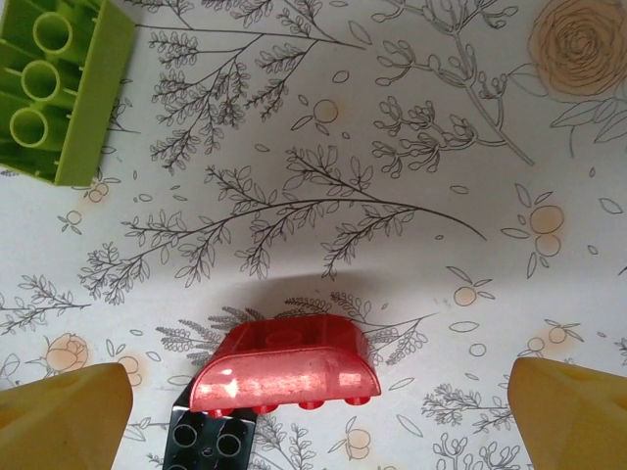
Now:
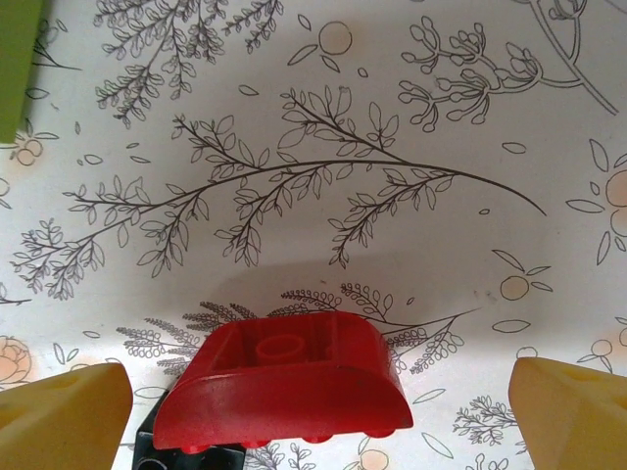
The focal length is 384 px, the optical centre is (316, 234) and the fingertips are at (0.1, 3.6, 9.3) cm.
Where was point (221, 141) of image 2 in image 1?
[241, 184]
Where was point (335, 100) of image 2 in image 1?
[325, 155]
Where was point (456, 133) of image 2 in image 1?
[415, 179]
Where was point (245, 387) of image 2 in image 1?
[258, 363]
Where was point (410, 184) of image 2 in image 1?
[383, 216]
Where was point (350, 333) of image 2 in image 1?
[336, 329]
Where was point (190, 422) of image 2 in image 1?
[217, 390]
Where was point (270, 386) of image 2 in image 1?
[276, 363]
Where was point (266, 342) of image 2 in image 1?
[273, 335]
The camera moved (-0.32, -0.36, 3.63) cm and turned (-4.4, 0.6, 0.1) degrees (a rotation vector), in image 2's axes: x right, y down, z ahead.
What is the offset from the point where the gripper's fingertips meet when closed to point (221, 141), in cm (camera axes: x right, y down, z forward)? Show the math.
Match in image 1: (241, 184)
Lens distortion: small
With the camera's turn undone = (241, 184) rotated by (4.4, -0.6, -0.1) degrees = (236, 154)
Parallax in x = 236 − 221 = 15 px
Pixels from centre = 236 − 316 = -80 px
Depth = (focal length × move right − pixels from centre × move ahead) / parallax = (384 × (-0.32) − (-80) × 3.63) / 15 = (-122.88 − (-290.4)) / 15 = 167.52 / 15 = 11.2 cm
Right of the camera = (x − centre x) × depth / focal length = (221 − 316) × 11.2 / 384 = -2.8 cm
Down from the camera = (y − centre y) × depth / focal length = (141 − 234) × 11.2 / 384 = -2.7 cm
From the fingertips = (right, down, depth) − fingertips = (-2.8, -2.7, 11.2) − (0.1, 3.6, 9.3) = (-2.9, -6.3, 1.9) cm
Would closing now pinch that exact spot? no
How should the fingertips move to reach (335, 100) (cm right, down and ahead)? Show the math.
Match in image 1: (325, 155)
Lens distortion: small
With the camera's turn undone = (325, 155) rotated by (4.4, -0.6, -0.1) degrees = (321, 124)
Parallax in y = 124 − 100 = 24 px
Pixels from centre = 124 − 234 = -110 px
Depth = (focal length × move down − pixels from centre × move ahead) / parallax = (384 × (-0.36) − (-110) × 3.63) / 24 = (-138.24 − (-399.3)) / 24 = 261.06 / 24 = 10.9 cm
Right of the camera = (x − centre x) × depth / focal length = (335 − 316) × 10.9 / 384 = 0.5 cm
Down from the camera = (y − centre y) × depth / focal length = (100 − 234) × 10.9 / 384 = -3.8 cm
From the fingertips = (right, down, depth) − fingertips = (0.5, -3.8, 10.9) − (0.1, 3.6, 9.3) = (0.4, -7.4, 1.6) cm
Would closing now pinch that exact spot? no
